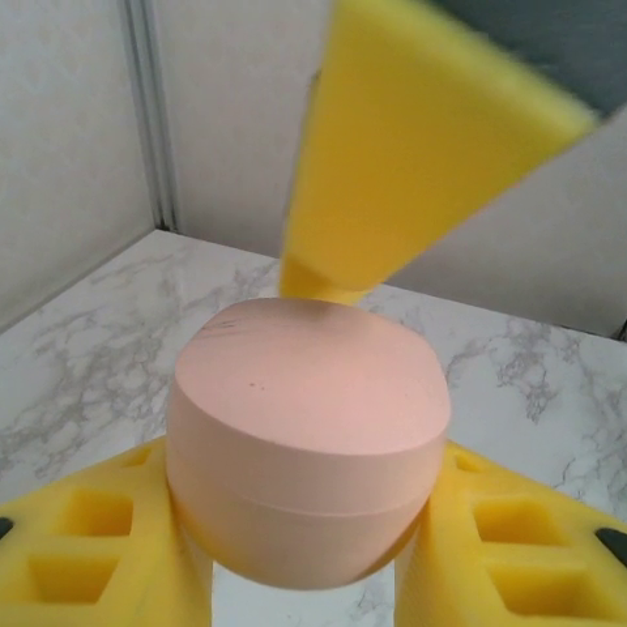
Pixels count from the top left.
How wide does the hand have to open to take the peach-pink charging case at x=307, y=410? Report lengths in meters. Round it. 0.04 meters.
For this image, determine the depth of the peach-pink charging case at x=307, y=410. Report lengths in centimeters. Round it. 6 centimeters.
